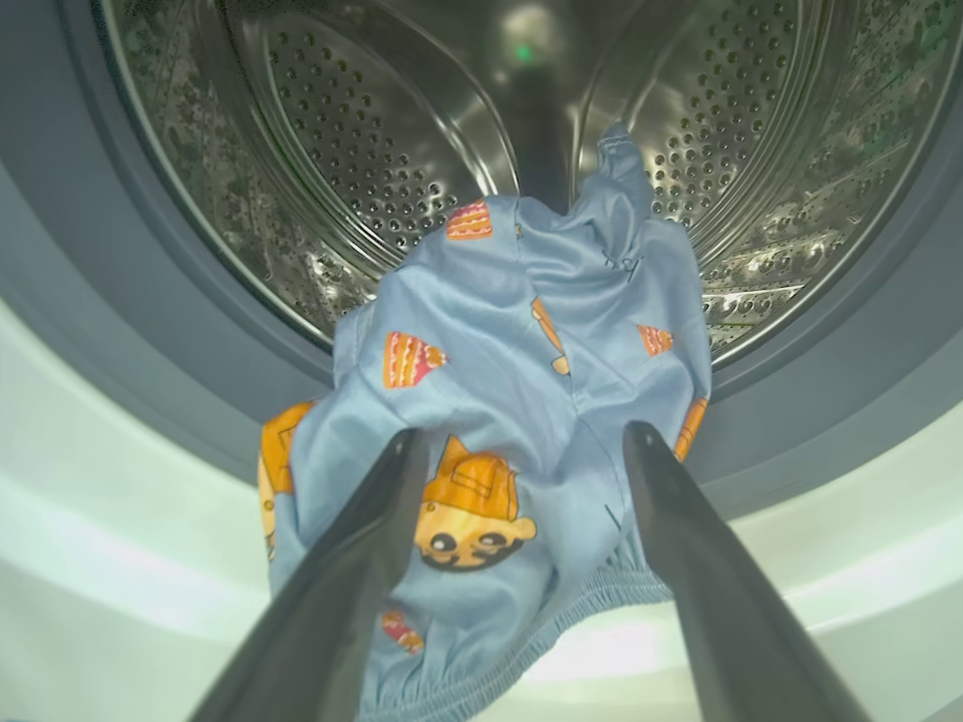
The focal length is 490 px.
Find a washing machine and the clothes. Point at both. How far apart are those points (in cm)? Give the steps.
Washing machine: at (900, 561), depth ≈ 19.5 cm
Clothes: at (520, 342), depth ≈ 17.6 cm
Difference in the image plane ≈ 17.9 cm
Depth difference = 19.5 − 17.6 = 1.9 cm
Straight-line distance = √(difference in the image plane² + depth difference²) = √(17.9² + 1.9²) = 18.0 cm
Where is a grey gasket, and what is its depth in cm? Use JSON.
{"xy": [19, 252], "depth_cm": 12.3}
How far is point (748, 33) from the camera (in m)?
0.404
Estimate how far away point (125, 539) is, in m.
0.181
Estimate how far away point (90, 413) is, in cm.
15.1
